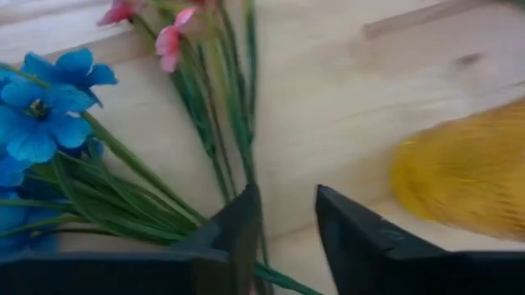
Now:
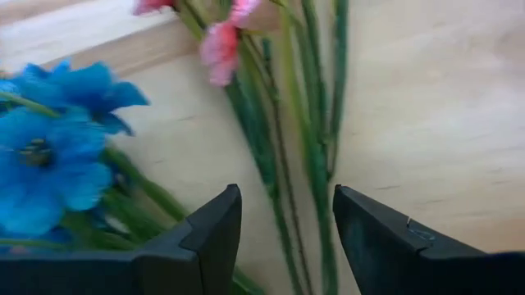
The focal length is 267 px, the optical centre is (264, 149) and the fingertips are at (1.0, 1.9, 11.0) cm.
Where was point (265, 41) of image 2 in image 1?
[199, 47]
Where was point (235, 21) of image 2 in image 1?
[176, 27]
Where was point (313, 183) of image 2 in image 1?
[240, 144]
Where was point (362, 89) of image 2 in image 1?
[269, 79]
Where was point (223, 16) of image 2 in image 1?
[168, 25]
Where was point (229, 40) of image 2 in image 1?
[173, 39]
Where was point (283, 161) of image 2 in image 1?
[217, 131]
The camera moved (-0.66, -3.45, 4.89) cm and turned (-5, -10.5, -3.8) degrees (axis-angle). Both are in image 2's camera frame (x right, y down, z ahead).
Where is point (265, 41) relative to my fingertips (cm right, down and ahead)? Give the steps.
In image 1: (199, 47)
Lens distortion: small
Corrected for the turn = (199, 47) rotated by (5, 10.5, 3.8) degrees = (255, 20)
Disparity in y = 20 − 41 = -21 px
Pixels from centre = 20 − 149 = -129 px
Depth = (focal length × move down − pixels from centre × move ahead) / disparity = (267 × (-3.45) − (-129) × 4.89) / (-21) = (-921.15 − (-630.81)) / (-21) = -290.34 / (-21) = 13.8 cm
Right of the camera = (x − centre x) × depth / focal length = (265 − 264) × 13.8 / 267 = 0.1 cm
Down from the camera = (y − centre y) × depth / focal length = (41 − 149) × 13.8 / 267 = -5.6 cm
Offset = (right, down, depth) − fingertips = (0.1, -5.6, 13.8) − (1.0, 1.9, 11.0) = (-0.9, -7.5, 2.8) cm
Between the fingers? no
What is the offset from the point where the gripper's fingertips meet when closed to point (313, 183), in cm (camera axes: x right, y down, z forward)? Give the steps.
In image 1: (240, 144)
Lens distortion: small
Corrected for the turn = (240, 144) rotated by (5, 10.5, 3.8) degrees = (290, 121)
Disparity in y = 121 − 183 = -62 px
Pixels from centre = 121 − 149 = -28 px
Depth = (focal length × move down − pixels from centre × move ahead) / disparity = (267 × (-3.45) − (-28) × 4.89) / (-62) = (-921.15 − (-136.92)) / (-62) = -784.23 / (-62) = 12.6 cm
Right of the camera = (x − centre x) × depth / focal length = (313 − 264) × 12.6 / 267 = 2.3 cm
Down from the camera = (y − centre y) × depth / focal length = (183 − 149) × 12.6 / 267 = 1.6 cm
Offset = (right, down, depth) − fingertips = (2.3, 1.6, 12.6) − (1.0, 1.9, 11.0) = (1.3, -0.3, 1.6) cm
Between the fingers? no
